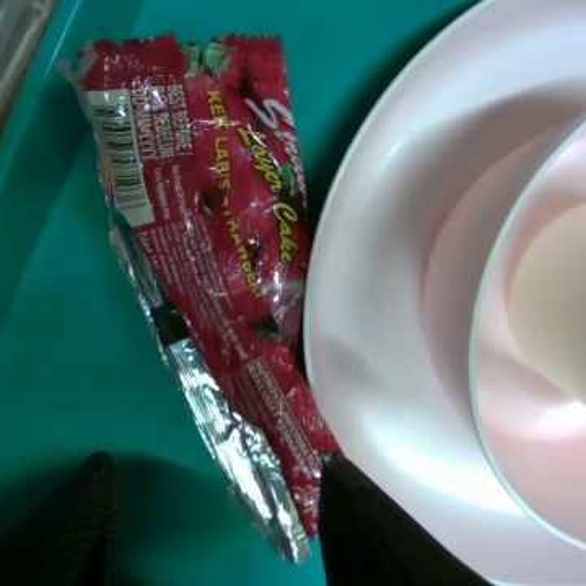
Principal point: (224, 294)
Output the position of the snack wrapper minus the position of the fingertips, along camera axes x forward, y left, z up, in meters.
(0.037, 0.008, 0.081)
